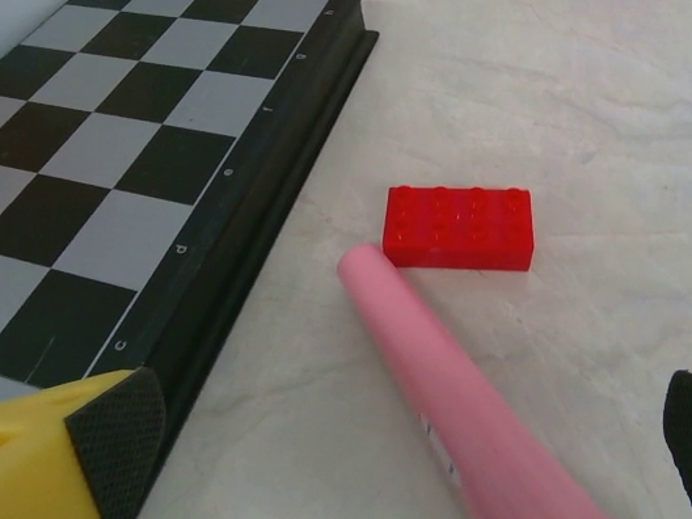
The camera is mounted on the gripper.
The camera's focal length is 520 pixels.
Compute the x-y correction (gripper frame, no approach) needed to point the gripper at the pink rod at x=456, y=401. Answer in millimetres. right: 15 millimetres, down: 58 millimetres
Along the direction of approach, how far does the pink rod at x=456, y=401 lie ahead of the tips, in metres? 0.055 metres
